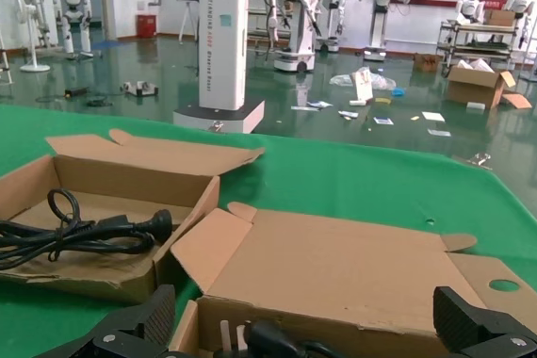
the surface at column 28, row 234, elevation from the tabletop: 4 cm.
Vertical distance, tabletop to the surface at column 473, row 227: 0 cm.
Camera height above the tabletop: 27 cm.
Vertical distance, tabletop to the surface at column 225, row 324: 4 cm.
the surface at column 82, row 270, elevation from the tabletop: 0 cm.
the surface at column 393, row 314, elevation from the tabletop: 4 cm.
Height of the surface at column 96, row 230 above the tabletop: 3 cm.
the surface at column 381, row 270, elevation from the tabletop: 3 cm.
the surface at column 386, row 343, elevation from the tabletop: 4 cm.
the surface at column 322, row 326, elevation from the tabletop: 4 cm.
